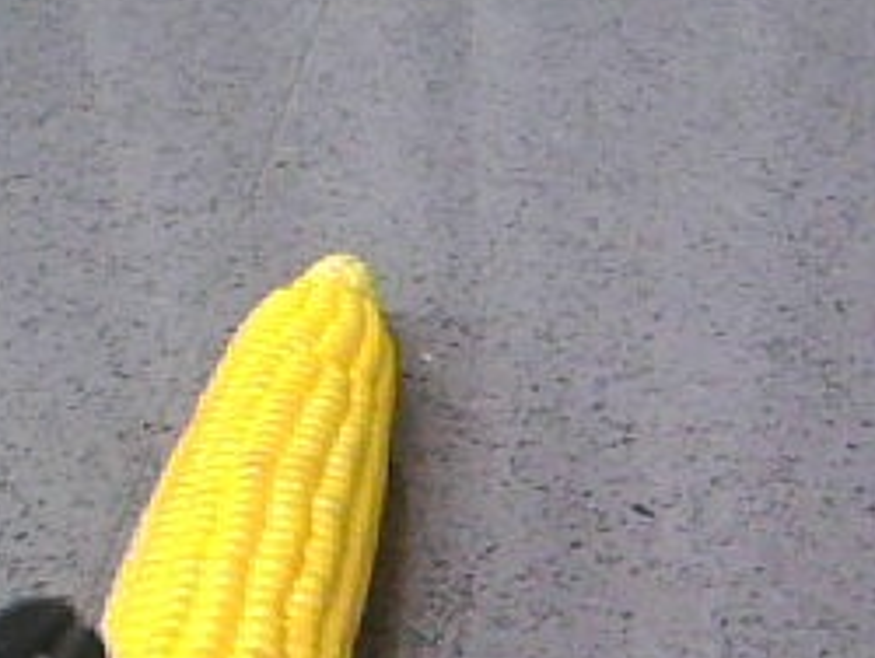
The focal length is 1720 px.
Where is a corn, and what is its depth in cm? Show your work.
Pixel: (236, 596)
Opposite edges: (126, 551), (362, 602)
Size in the image = √((362 - 126)² + (602 - 551)²) = 241 px
Real size ≈ 4.8 cm
Depth = focal length · real size / size in the image = 1720 · 4.8 / 241 = 34.3 cm
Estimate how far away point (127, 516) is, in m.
0.41
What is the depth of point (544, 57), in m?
0.59
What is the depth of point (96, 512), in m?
0.41
